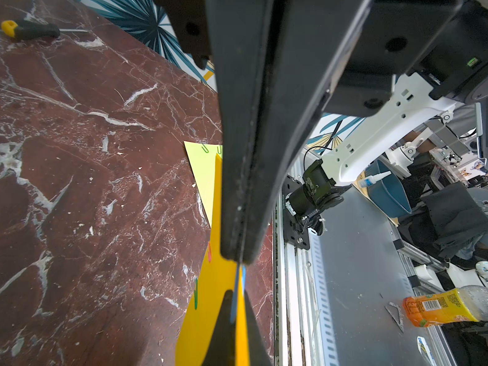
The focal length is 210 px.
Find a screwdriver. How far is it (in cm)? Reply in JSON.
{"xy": [20, 29], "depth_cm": 36.1}
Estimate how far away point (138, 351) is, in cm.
24.2
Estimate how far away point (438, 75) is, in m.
0.269
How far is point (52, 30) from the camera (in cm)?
40.6
